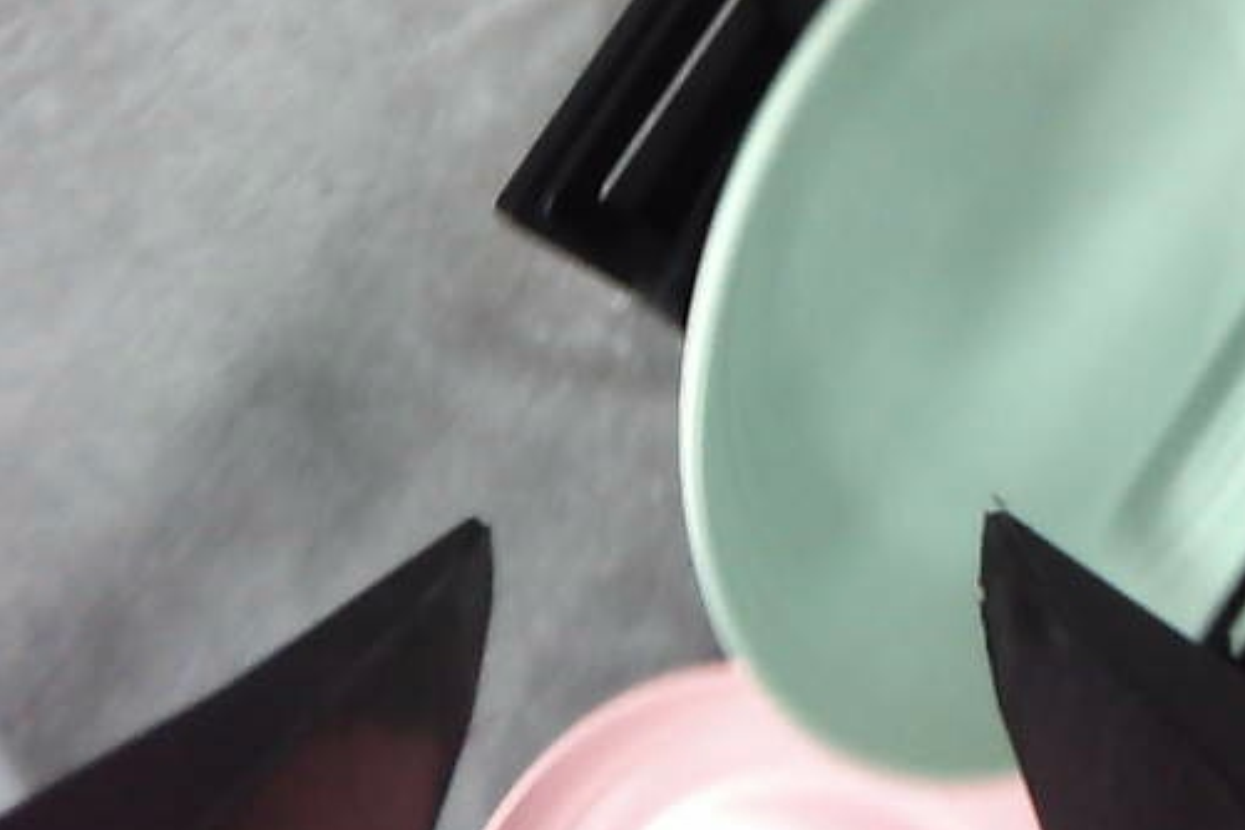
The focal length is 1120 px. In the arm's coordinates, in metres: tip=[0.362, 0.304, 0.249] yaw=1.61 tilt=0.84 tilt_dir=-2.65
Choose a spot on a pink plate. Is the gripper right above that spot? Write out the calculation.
Pink plate: pixel (687, 784)
Spot straight below the gripper: (1077, 652)
Error right in the image ≈ -0.114 m
Error up in the image ≈ -0.035 m
Image right, in the arm's axes = (cos(yaw), sin(yaw)) = (cos(1.61), sin(1.61)) = (-0.039, 0.999)
Image up, in the arm's axes = (-sin(yaw), cos(yaw)) = (-0.999, -0.039)
Move = error right × image right + error up × image up = -0.114 × (-0.039, 0.999) + (-0.035) × (-0.999, -0.039) = (0.039, -0.113) m
Target = tip + move = (0.362, 0.304) + (0.039, -0.113) = (0.401, 0.191) m
Distance to move = √(0.039² + (-0.113)²) = 0.120 m
Lined up (within 0.02 m)? 0.120 ≥ 0.02, so no
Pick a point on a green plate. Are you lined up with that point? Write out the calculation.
Green plate: pixel (1089, 212)
Spot straight below the gripper: (1077, 652)
Error right in the image ≈ 0.027 m
Error up in the image ≈ 0.085 m
Image right, in the arm's axes = (cos(yaw), sin(yaw)) = (cos(1.61), sin(1.61)) = (-0.039, 0.999)
Image up, in the arm's axes = (-sin(yaw), cos(yaw)) = (-0.999, -0.039)
Move = error right × image right + error up × image up = 0.027 × (-0.039, 0.999) + 0.085 × (-0.999, -0.039) = (-0.086, 0.024) m
Target = tip + move = (0.362, 0.304) + (-0.086, 0.024) = (0.276, 0.328) m
Distance to move = √((-0.086)² + 0.024²) = 0.089 m
Lined up (within 0.02 m)? 0.089 ≥ 0.02, so no
